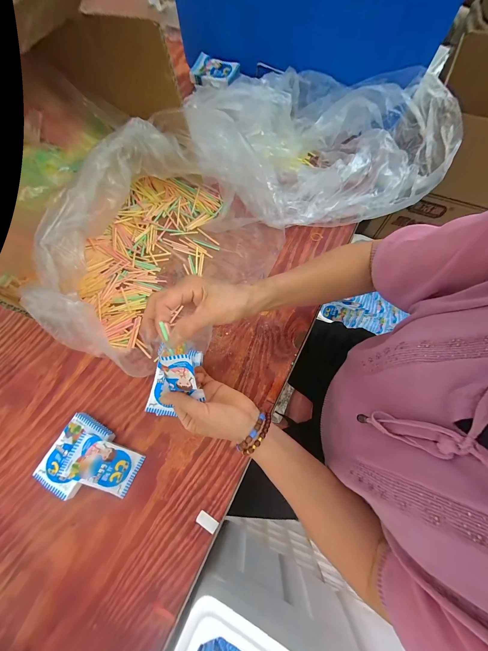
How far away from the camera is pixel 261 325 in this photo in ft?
1.498

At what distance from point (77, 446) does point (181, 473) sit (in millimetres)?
165

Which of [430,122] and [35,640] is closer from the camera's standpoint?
[35,640]

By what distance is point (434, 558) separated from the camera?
16.9 cm

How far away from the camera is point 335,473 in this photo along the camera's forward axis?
1.000 ft

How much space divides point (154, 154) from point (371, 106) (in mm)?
426

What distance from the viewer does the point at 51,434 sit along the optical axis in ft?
1.321

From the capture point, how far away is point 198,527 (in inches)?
14.45

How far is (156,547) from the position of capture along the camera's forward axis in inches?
14.01

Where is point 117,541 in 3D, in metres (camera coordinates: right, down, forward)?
(-0.190, 0.326, 0.362)

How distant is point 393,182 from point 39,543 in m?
0.852

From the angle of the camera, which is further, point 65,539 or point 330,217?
point 330,217

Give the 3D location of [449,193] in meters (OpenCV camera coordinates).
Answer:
(0.604, -0.388, 0.705)

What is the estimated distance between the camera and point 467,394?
176 mm

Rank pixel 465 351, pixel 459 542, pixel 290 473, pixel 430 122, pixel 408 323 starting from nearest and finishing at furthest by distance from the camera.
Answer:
1. pixel 459 542
2. pixel 465 351
3. pixel 408 323
4. pixel 290 473
5. pixel 430 122

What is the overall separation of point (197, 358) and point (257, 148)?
16.70 inches

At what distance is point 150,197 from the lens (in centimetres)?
53.7

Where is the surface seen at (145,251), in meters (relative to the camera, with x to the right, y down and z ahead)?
(-0.208, -0.156, 0.507)

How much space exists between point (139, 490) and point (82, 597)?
147 millimetres

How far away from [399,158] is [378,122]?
0.092 m

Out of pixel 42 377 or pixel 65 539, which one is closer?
pixel 65 539

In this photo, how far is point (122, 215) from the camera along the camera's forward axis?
52.2cm

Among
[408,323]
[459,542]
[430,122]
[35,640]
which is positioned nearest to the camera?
[459,542]
